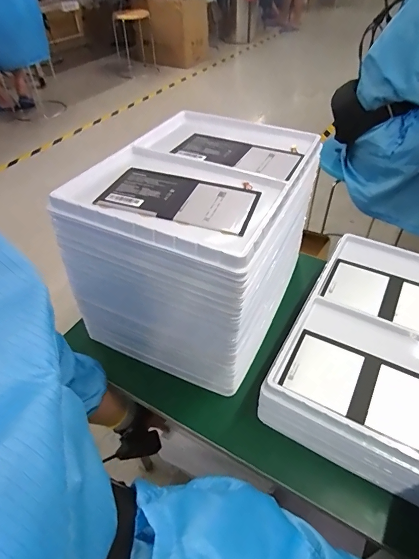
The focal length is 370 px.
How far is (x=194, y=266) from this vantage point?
0.366m

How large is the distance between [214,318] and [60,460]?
236 mm

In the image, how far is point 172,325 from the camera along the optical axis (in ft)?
1.463

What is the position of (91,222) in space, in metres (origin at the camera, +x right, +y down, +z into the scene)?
(-0.127, -0.061, 0.393)

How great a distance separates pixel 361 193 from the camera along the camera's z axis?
100.8cm

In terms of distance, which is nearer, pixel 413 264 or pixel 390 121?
pixel 413 264

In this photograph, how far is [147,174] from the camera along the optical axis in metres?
0.462

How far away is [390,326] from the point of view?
482 millimetres

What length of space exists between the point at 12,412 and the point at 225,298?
229 mm

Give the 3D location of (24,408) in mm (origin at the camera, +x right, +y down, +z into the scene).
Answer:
(-93, 65, 185)

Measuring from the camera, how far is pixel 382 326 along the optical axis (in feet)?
1.582

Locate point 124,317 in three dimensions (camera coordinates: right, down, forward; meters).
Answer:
(-0.112, 0.050, 0.482)

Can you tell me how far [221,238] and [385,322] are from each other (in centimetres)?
26.1

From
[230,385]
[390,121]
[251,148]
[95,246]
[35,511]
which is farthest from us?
[390,121]

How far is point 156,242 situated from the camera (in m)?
0.370

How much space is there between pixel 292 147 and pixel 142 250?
0.957 ft

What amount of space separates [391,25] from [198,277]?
3.017ft

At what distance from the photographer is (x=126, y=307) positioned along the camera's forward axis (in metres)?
0.467

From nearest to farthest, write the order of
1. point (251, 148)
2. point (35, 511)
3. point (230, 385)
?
point (35, 511) < point (230, 385) < point (251, 148)

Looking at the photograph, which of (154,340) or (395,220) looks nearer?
(154,340)

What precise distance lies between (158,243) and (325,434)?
279 millimetres

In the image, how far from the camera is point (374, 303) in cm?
51.5

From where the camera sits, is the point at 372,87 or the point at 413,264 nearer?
the point at 413,264
